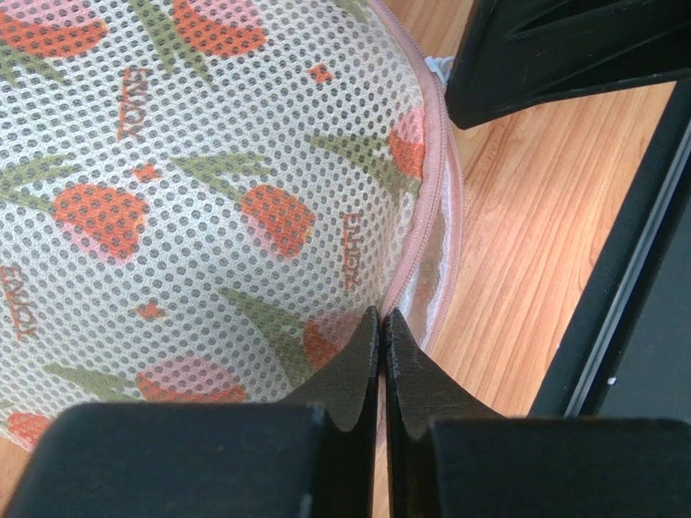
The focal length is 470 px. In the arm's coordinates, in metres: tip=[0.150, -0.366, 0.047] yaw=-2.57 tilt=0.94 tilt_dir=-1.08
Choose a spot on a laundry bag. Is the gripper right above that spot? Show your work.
Laundry bag: pixel (188, 160)
Where the gripper would land: (372, 316)
Gap right in the image: about -0.055 m
Gap up in the image: about 0.044 m
Image right, in the arm's axes = (cos(yaw), sin(yaw)) = (cos(-2.57), sin(-2.57)) = (-0.841, -0.541)
Image up, in the arm's axes = (-sin(yaw), cos(yaw)) = (0.541, -0.841)
Move = gap right * image right + gap up * image up = -0.055 * (-0.841, -0.541) + 0.044 * (0.541, -0.841) = (0.070, -0.007) m
New position = tip + move = (0.150, -0.366) + (0.070, -0.007) = (0.220, -0.373) m
Distance to move = sqrt(0.070^2 + (-0.007)^2) = 0.070 m
Lined up (within 0.02 m)? 0.070 >= 0.02, so no
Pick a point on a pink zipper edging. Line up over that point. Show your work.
Pink zipper edging: pixel (432, 92)
Where the gripper would land: (372, 316)
Gap right in the image: about 0.011 m
Gap up in the image: about 0.069 m
Image right, in the arm's axes = (cos(yaw), sin(yaw)) = (cos(-2.57), sin(-2.57)) = (-0.841, -0.541)
Image up, in the arm's axes = (-sin(yaw), cos(yaw)) = (0.541, -0.841)
Move = gap right * image right + gap up * image up = 0.011 * (-0.841, -0.541) + 0.069 * (0.541, -0.841) = (0.028, -0.064) m
New position = tip + move = (0.150, -0.366) + (0.028, -0.064) = (0.178, -0.430) m
Distance to move = sqrt(0.028^2 + (-0.064)^2) = 0.070 m
Lined up to begin with (within 0.02 m)? 0.070 >= 0.02, so no
